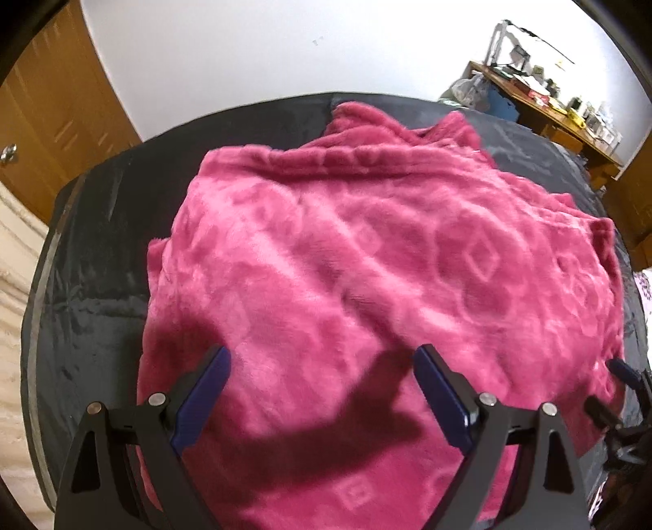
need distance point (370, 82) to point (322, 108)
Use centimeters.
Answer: approx 116.1 cm
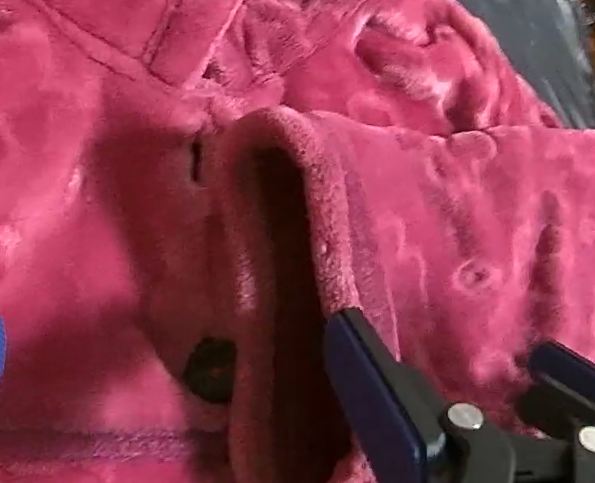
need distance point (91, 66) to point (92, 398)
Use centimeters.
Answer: approx 10.1 cm
